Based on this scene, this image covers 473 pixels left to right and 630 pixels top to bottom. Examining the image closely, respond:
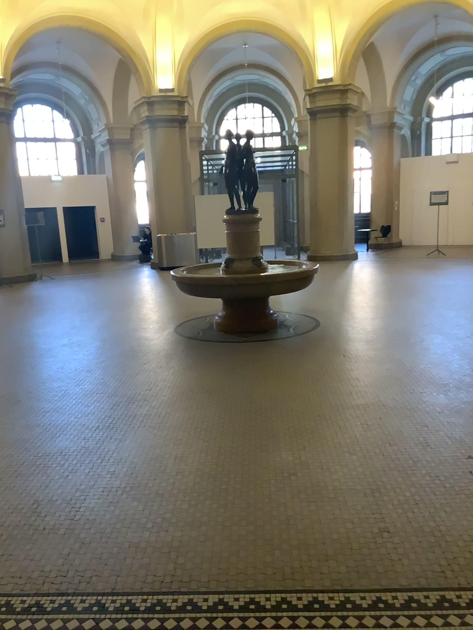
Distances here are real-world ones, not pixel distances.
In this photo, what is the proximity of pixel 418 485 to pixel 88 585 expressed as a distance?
5.73 ft

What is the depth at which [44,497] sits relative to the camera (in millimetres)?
2902

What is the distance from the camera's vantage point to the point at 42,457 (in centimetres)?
338

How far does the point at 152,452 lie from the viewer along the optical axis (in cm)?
339

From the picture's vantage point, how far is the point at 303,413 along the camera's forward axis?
393cm

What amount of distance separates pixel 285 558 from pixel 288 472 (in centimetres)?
77

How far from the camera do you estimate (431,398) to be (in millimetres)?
4070

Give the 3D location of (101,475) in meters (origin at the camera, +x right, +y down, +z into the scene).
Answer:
(-0.80, 1.00, 3.12)

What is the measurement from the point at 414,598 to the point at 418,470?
3.39 feet

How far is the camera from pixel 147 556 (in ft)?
7.73

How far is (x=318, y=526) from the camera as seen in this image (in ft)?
8.26

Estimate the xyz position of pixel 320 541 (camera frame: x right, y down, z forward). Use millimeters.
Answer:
(390, 1076, 2408)

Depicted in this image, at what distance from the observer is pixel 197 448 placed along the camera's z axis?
3.44 meters

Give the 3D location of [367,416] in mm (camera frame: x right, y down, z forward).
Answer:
(959, 787, 3811)

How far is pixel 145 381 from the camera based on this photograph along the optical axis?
482 centimetres

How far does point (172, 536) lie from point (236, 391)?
205 cm
